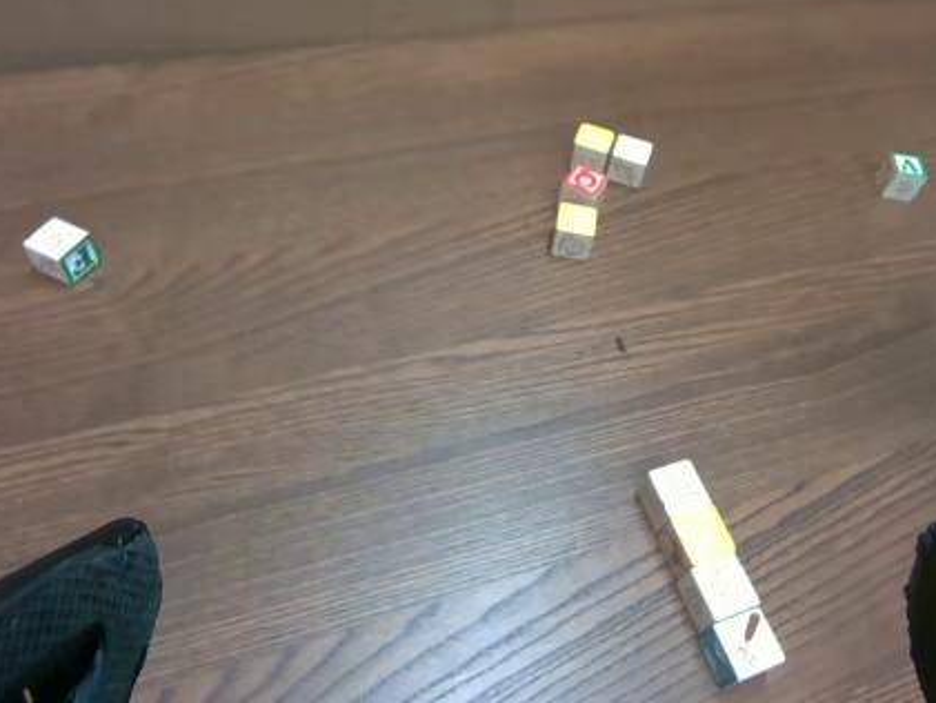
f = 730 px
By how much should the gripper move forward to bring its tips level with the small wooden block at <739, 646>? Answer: 19.6 centimeters
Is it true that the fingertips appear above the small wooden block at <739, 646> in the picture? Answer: yes
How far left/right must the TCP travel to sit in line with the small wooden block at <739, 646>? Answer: 11.7 centimeters to the right
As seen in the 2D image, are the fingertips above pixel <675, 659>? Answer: yes
